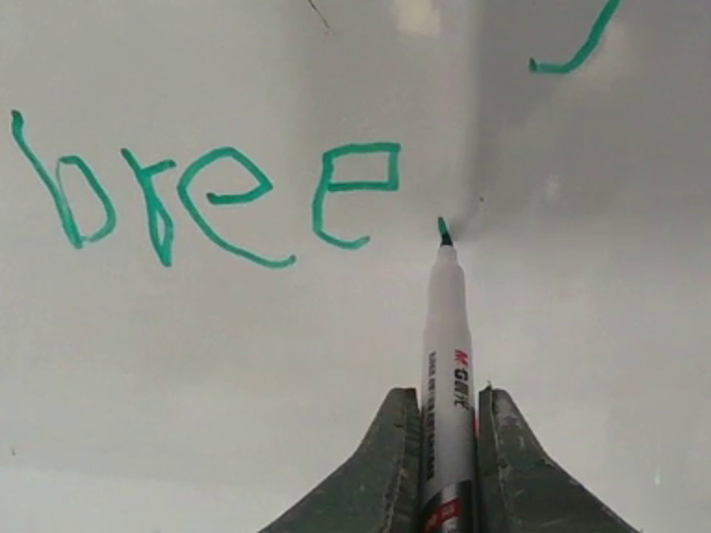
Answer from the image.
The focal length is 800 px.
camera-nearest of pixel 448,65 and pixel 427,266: pixel 448,65
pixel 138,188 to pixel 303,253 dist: 42 millimetres
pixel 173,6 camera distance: 171 millimetres
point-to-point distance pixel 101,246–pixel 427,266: 85 millimetres
